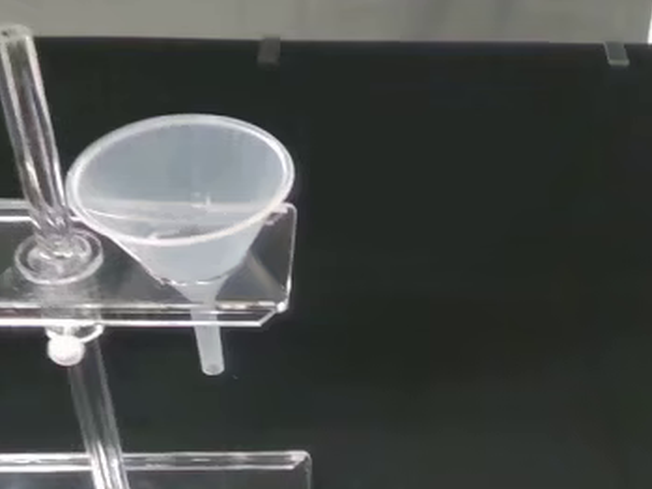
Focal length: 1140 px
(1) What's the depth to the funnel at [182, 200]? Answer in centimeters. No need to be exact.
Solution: It's roughly 50 cm from the lens.
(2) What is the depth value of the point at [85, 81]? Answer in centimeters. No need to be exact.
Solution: Roughly 100 cm.
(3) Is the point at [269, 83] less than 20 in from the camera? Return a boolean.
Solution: false
